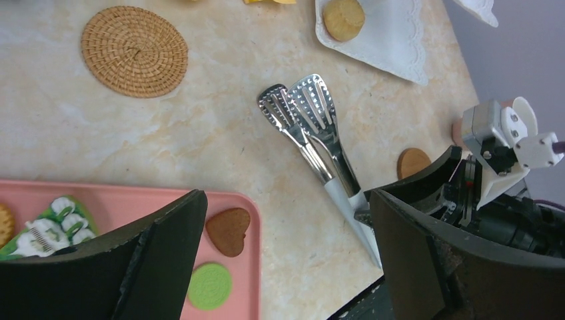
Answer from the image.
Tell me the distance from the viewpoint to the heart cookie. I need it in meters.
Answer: 0.300m
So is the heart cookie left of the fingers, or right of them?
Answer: left
